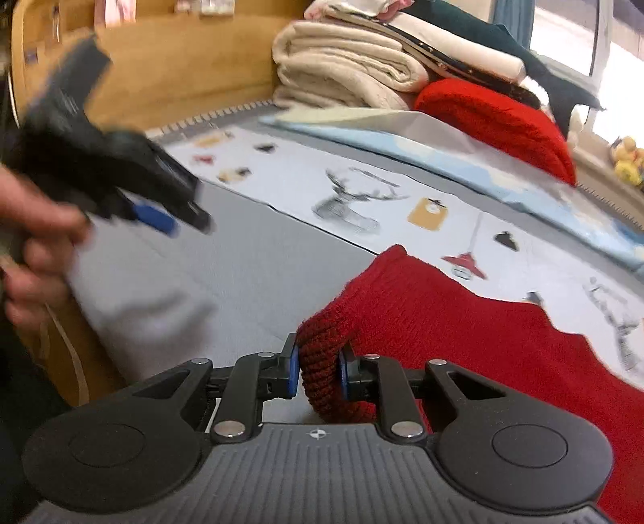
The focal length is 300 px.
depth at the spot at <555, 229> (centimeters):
58.7
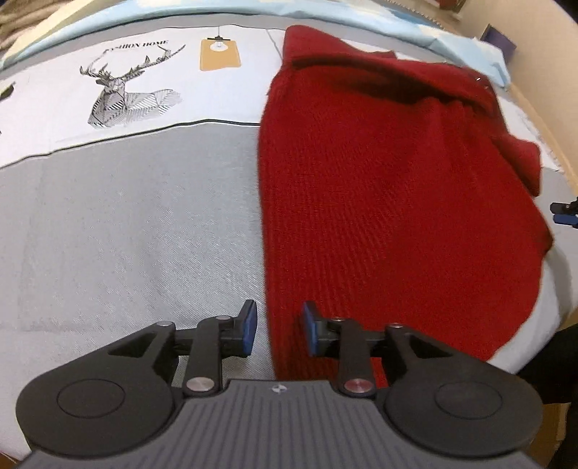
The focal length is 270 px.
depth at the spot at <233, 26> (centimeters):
41.1
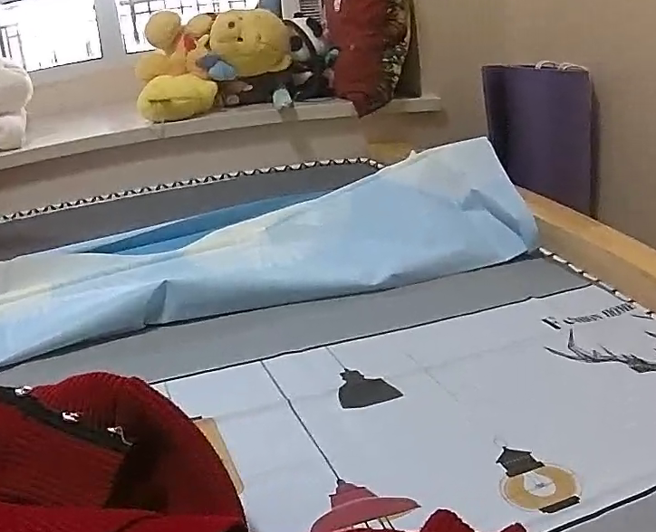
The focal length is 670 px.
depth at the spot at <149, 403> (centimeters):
41.0
